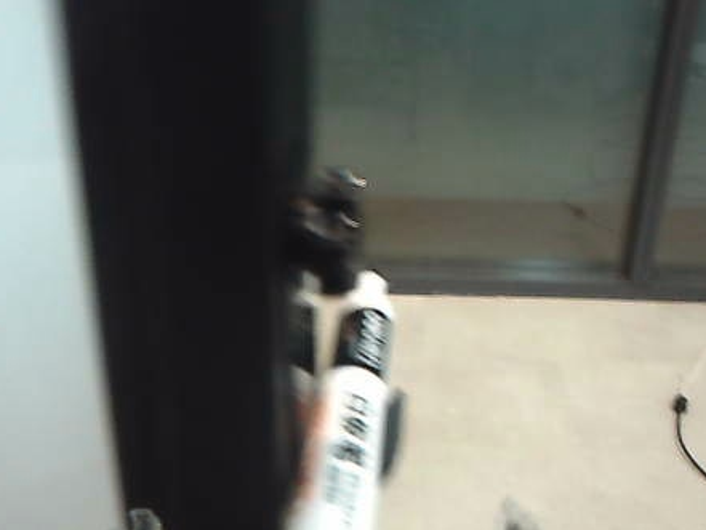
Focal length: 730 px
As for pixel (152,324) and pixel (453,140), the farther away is pixel (453,140).
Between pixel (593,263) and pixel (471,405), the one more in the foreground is pixel (471,405).
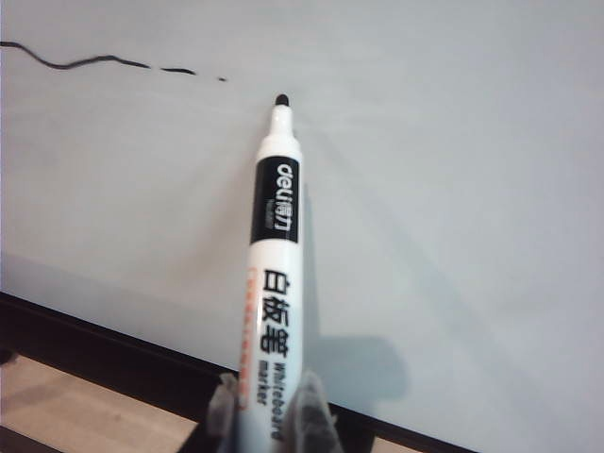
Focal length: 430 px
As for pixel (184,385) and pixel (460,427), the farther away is pixel (184,385).
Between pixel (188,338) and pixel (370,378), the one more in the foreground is pixel (370,378).
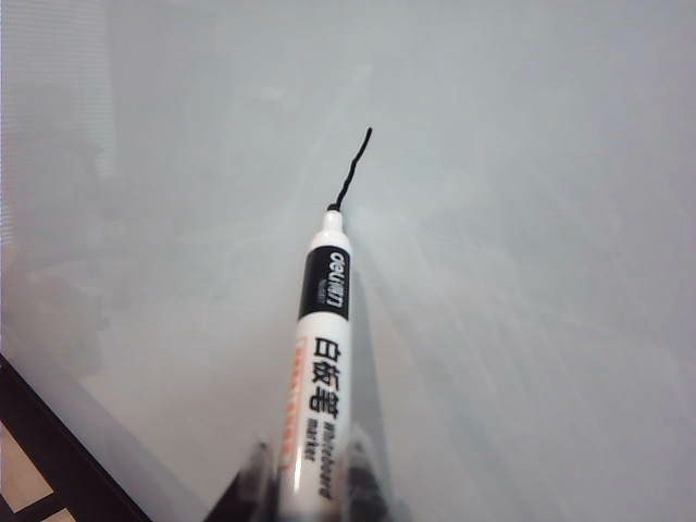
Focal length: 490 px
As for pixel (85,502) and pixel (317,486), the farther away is pixel (85,502).
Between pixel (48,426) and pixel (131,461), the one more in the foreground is pixel (131,461).
